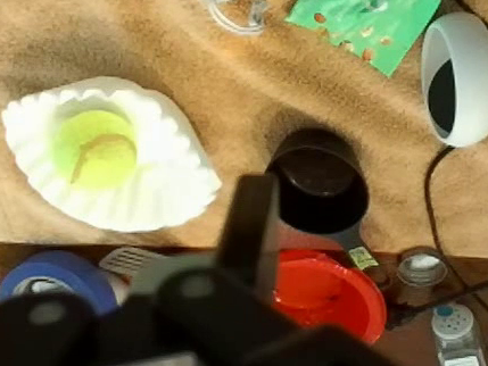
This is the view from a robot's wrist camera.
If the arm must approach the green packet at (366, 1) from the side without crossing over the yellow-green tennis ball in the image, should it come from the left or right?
right
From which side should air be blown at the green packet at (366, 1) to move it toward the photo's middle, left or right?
right
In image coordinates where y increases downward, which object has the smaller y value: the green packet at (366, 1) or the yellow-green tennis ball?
the green packet
